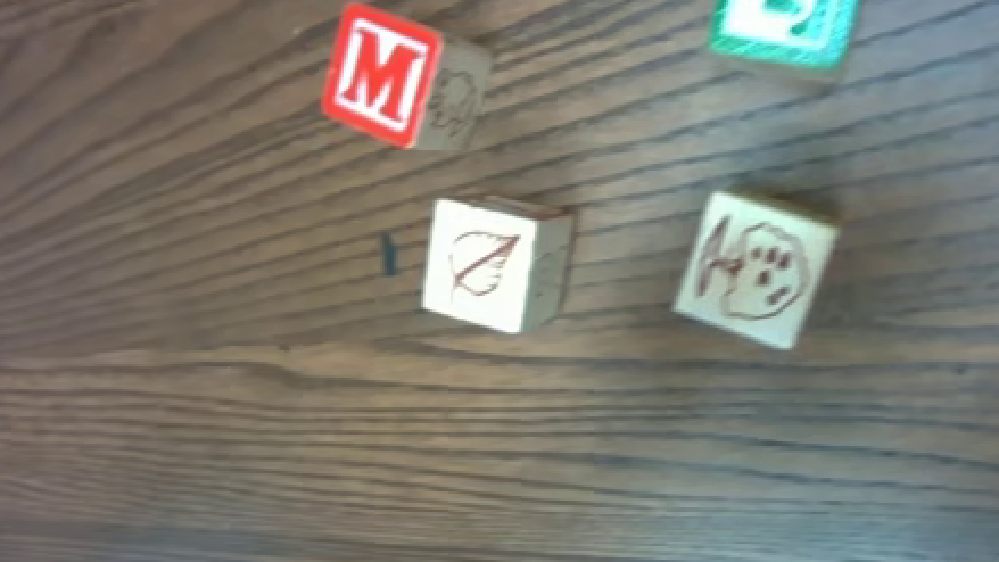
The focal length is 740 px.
### gripper aperture needed for the white block at (763,242)? (Unit: millimetres)
About 29 millimeters.

### What's the range from the camera to the white block at (763,242)? (Unit: millimetres)
Somewhere near 169 millimeters.

